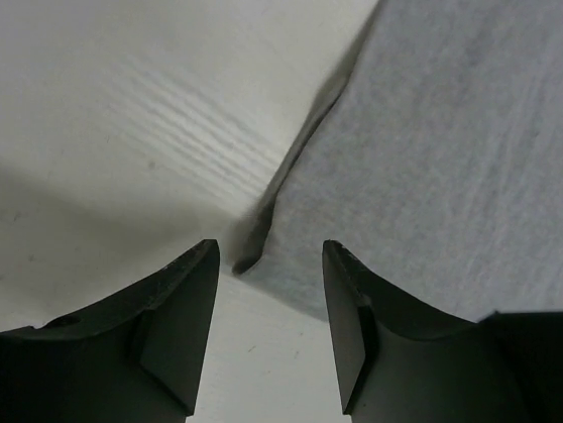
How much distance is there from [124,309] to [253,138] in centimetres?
10.3

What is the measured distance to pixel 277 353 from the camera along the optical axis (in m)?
0.201

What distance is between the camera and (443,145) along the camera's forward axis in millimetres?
244

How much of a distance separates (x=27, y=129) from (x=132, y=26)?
4.9cm

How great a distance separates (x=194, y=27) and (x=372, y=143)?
109 millimetres

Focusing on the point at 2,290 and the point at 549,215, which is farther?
the point at 549,215

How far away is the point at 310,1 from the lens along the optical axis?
0.561 feet

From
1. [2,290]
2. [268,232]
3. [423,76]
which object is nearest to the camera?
[2,290]

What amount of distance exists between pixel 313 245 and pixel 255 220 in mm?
38

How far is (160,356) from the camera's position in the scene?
85 mm

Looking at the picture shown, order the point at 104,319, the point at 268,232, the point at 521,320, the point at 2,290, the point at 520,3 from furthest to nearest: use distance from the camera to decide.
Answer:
1. the point at 520,3
2. the point at 268,232
3. the point at 2,290
4. the point at 104,319
5. the point at 521,320

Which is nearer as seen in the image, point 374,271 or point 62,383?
point 62,383

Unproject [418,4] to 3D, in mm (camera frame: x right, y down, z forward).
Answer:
(74, -111, 208)

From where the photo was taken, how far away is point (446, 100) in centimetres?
23.7

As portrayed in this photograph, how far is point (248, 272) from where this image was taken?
18.1cm

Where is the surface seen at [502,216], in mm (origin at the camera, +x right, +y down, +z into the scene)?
(172, 4, 304)

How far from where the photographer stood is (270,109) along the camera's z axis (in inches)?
6.73

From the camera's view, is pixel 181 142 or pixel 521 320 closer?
pixel 521 320

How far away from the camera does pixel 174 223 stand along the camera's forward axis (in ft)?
0.515

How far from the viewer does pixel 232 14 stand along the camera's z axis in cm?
15.3

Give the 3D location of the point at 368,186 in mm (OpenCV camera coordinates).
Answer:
(47, -14, 214)

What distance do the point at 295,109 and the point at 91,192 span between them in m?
0.092

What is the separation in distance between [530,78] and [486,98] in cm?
5.8
